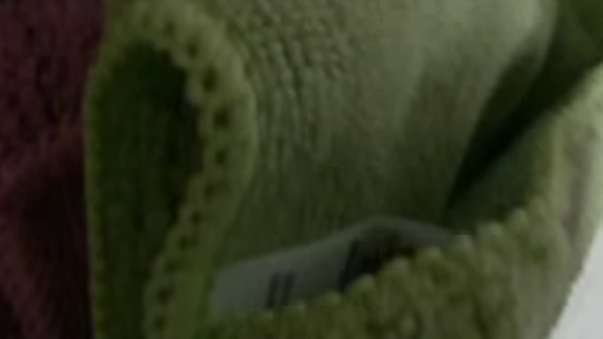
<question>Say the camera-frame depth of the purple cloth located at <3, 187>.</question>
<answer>Around 9.9cm</answer>
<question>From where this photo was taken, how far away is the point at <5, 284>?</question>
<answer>Around 10.2cm</answer>
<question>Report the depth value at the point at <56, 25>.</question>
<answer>Around 9.9cm</answer>
